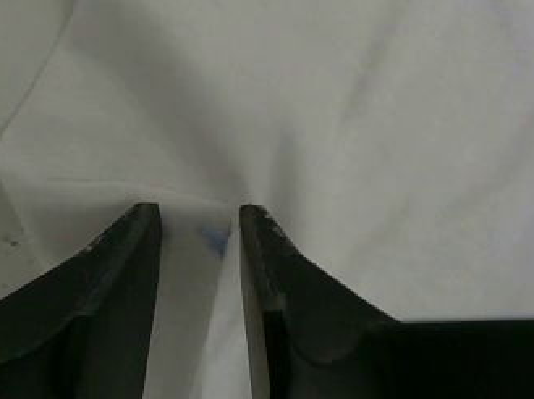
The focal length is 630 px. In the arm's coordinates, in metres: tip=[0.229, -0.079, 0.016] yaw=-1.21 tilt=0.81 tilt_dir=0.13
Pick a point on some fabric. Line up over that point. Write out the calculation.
Fabric: at (410, 2)
Where the gripper would land: (188, 212)
Gap right in the image ~ 0.057 m
Gap up in the image ~ 0.053 m
Image right, in the arm's axes = (cos(yaw), sin(yaw)) = (cos(-1.21), sin(-1.21)) = (0.353, -0.936)
Image up, in the arm's axes = (-sin(yaw), cos(yaw)) = (0.936, 0.353)
Move = gap right * image right + gap up * image up = 0.057 * (0.353, -0.936) + 0.053 * (0.936, 0.353) = (0.070, -0.035) m
Target = tip + move = (0.229, -0.079) + (0.070, -0.035) = (0.299, -0.114) m
Length of the move = sqrt(0.070**2 + (-0.035)**2) = 0.078 m
Lined up before moving (within 0.02 m)? 0.078 >= 0.02, so no
